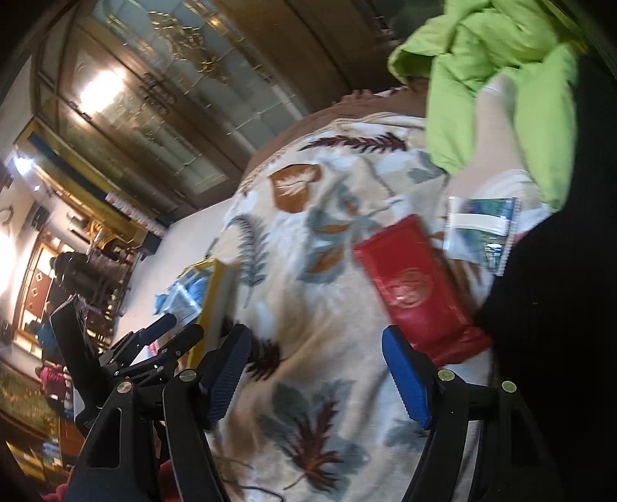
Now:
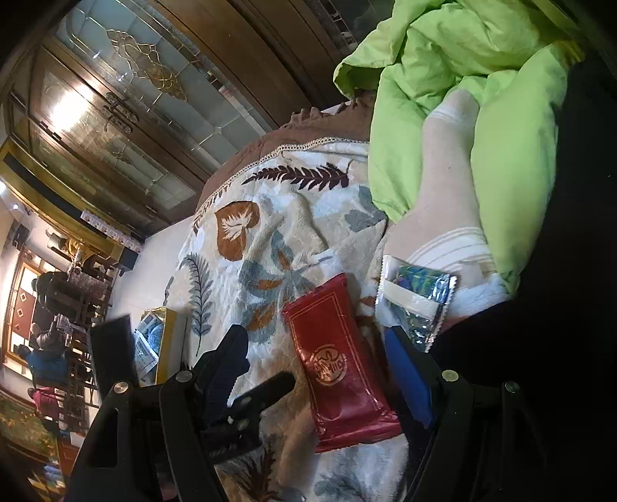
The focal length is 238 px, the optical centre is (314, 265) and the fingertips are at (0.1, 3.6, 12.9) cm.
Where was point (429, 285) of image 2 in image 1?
[499, 207]
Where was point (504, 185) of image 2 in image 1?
[542, 135]
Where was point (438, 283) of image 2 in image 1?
[506, 204]
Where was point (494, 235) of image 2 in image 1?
[540, 170]
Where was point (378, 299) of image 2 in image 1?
[447, 234]
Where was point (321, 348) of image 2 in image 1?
[404, 271]
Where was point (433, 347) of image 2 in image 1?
[509, 257]
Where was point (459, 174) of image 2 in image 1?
[508, 132]
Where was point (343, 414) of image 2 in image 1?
[429, 335]
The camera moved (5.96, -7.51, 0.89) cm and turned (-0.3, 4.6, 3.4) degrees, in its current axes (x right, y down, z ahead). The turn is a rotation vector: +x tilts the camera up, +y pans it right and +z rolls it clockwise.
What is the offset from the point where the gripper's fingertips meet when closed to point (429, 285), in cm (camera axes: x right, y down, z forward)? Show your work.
Same point in image 1: (499, 207)
Lens distortion: too large to triangulate
Depth ≈ 16.0 cm
Right of the camera ≈ 8.4 cm
Down from the camera ≈ 1.5 cm
Offset = (right, down, depth) − fingertips = (8.4, 1.5, 16.0) − (0.1, 3.6, 12.9) = (8.3, -2.1, 3.1) cm
Between the fingers? no
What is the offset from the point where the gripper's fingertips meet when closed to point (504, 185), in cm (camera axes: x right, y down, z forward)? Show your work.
Same point in image 1: (542, 135)
Lens distortion: too large to triangulate
Depth ≈ 11.6 cm
Right of the camera ≈ 12.9 cm
Down from the camera ≈ -5.4 cm
Offset = (right, down, depth) − fingertips = (12.9, -5.4, 11.6) − (0.1, 3.6, 12.9) = (12.8, -9.0, -1.3) cm
Between the fingers? no
